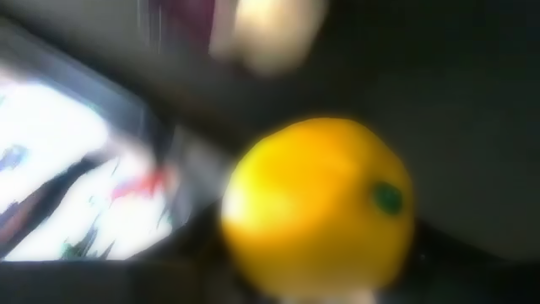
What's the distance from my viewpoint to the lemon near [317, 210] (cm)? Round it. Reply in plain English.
The camera depth at the lemon near [317, 210] is 6cm.
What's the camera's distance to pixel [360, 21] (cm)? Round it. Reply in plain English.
The depth of pixel [360, 21] is 10cm.
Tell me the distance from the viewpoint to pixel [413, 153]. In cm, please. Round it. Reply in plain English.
In this image, the depth of pixel [413, 153] is roughly 14cm.
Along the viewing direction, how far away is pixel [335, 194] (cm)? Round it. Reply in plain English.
Pixel [335, 194] lies at roughly 6cm from the camera.
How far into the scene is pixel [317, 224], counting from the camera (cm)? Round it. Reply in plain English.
From the lens, pixel [317, 224] is about 6cm away.
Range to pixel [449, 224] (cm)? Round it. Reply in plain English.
The z-distance from the camera to pixel [449, 224] is 16cm.
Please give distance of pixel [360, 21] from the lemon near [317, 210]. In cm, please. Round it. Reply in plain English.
Pixel [360, 21] and the lemon near [317, 210] sit about 8cm from each other.
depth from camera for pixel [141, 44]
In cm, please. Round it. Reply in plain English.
Pixel [141, 44] has a depth from the camera of 16cm.
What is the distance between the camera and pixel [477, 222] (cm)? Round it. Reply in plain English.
The distance between the lens and pixel [477, 222] is 15cm.
